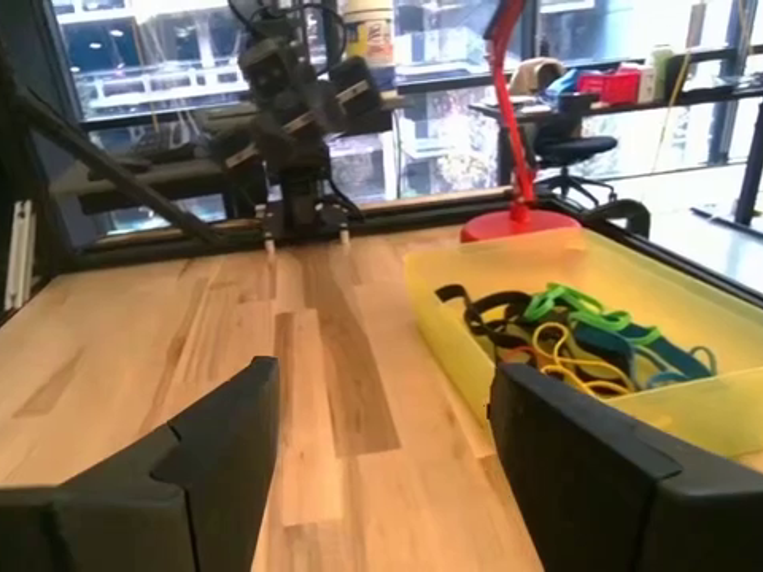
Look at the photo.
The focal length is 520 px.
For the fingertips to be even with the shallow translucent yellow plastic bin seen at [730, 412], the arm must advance 6 inches.
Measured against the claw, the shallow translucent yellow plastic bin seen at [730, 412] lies right.
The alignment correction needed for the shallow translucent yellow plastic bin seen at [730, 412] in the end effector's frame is 8 inches right and 4 inches down.
